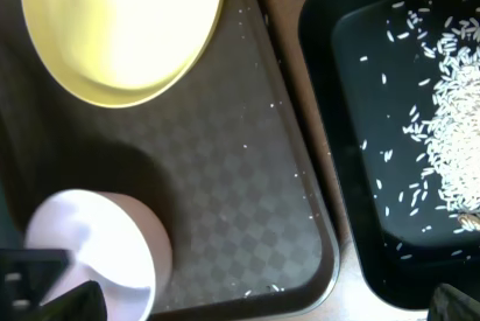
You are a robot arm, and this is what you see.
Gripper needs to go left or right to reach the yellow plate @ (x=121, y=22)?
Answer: Left
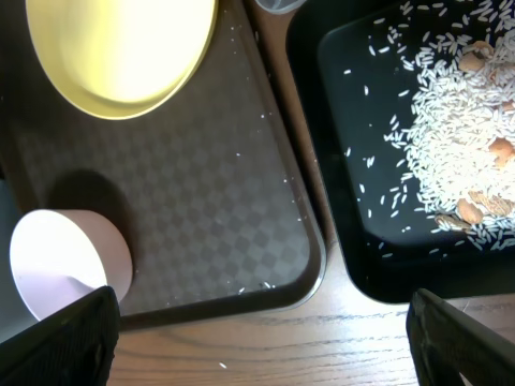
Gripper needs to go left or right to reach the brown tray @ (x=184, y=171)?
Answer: Left
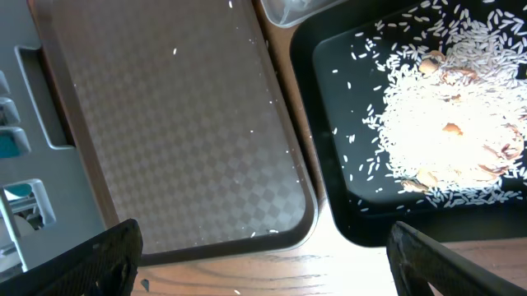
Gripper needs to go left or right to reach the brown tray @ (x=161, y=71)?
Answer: Left
